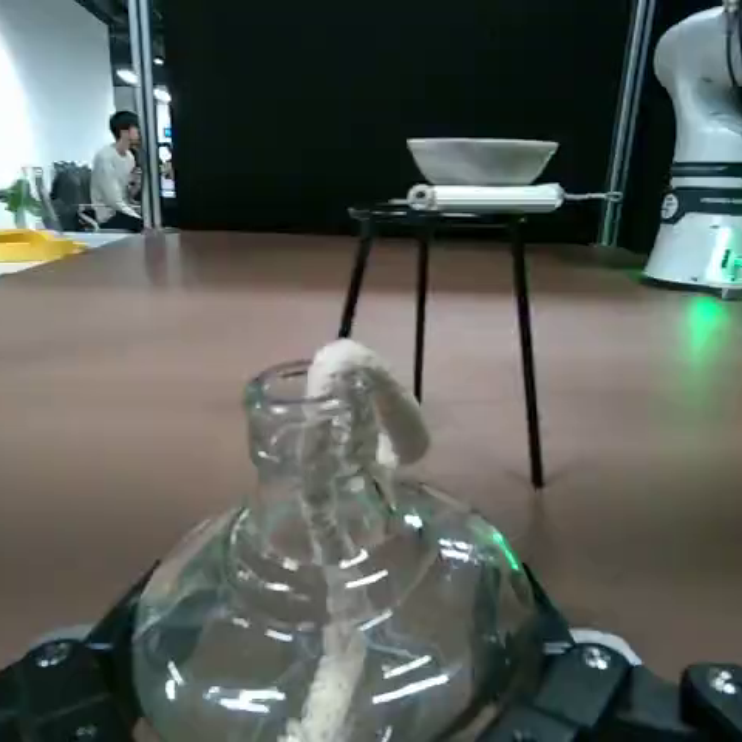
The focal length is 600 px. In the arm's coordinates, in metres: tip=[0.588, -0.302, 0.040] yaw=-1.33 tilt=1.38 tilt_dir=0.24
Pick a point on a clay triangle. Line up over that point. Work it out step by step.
Clay triangle: at (486, 197)
Going straight down, the gripper lands at: (346, 697)
Error right in the picture ~ 0.049 m
Error up in the picture ~ 0.130 m
Picture right, in the arm's axes = (cos(yaw), sin(yaw)) = (cos(-1.33), sin(-1.33)) = (0.238, -0.971)
Picture up, in the arm's axes = (-sin(yaw), cos(yaw)) = (0.971, 0.238)
Move = error right * picture right + error up * picture up = 0.049 * (0.238, -0.971) + 0.130 * (0.971, 0.238) = (0.138, -0.017) m
New position = tip + move = (0.588, -0.302) + (0.138, -0.017) = (0.726, -0.319) m
Distance to move = sqrt(0.138**2 + (-0.017)**2) = 0.139 m
Lined up before moving (within 0.02 m)? 0.139 >= 0.02, so no
